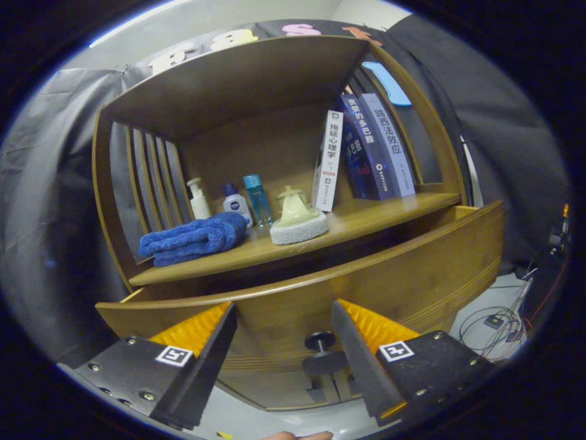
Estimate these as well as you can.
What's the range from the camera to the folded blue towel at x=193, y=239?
26.4 cm
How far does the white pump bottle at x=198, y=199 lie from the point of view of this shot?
48.1 cm
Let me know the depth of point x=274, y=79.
35.2 cm
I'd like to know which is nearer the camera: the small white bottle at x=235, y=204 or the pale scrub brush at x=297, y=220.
The pale scrub brush
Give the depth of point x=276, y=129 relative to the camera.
54.4 cm
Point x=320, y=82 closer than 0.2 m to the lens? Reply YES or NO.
NO
